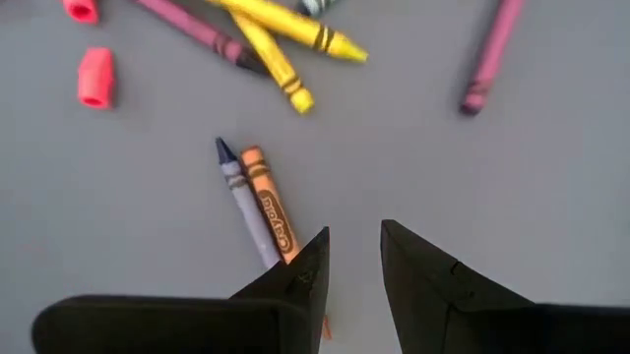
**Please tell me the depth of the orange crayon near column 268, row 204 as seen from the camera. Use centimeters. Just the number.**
13.5

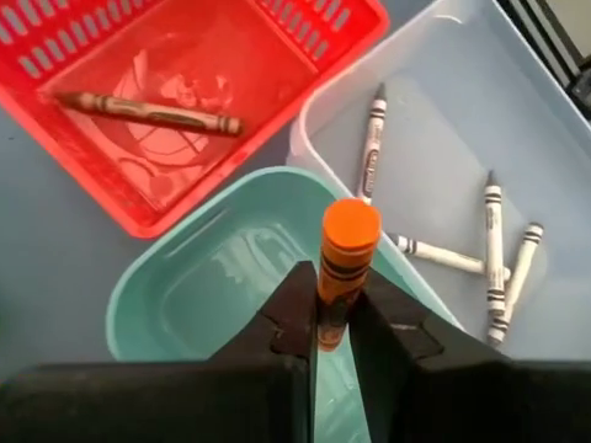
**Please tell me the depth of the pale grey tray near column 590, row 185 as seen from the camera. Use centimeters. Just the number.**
21.5

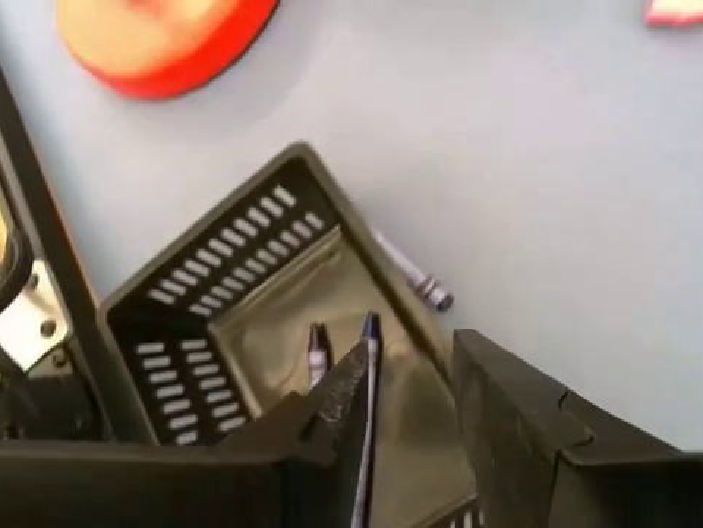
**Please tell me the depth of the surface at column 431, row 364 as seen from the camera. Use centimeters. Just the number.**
20.0

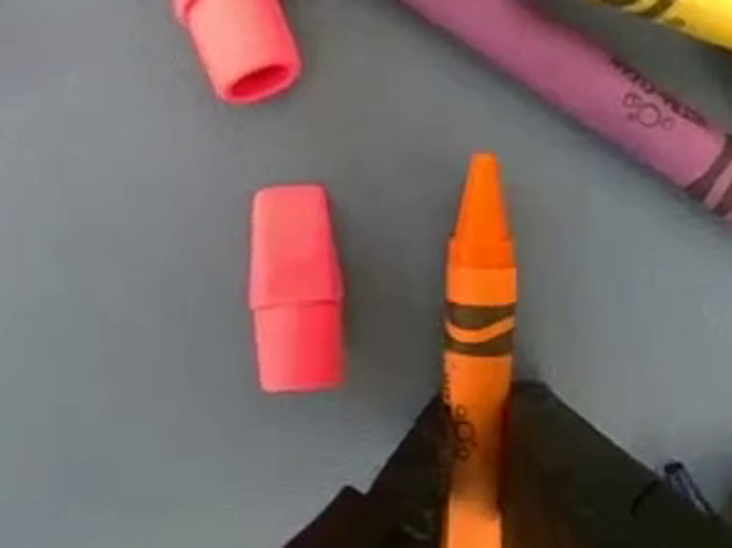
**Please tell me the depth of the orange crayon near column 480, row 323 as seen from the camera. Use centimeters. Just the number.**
9.6

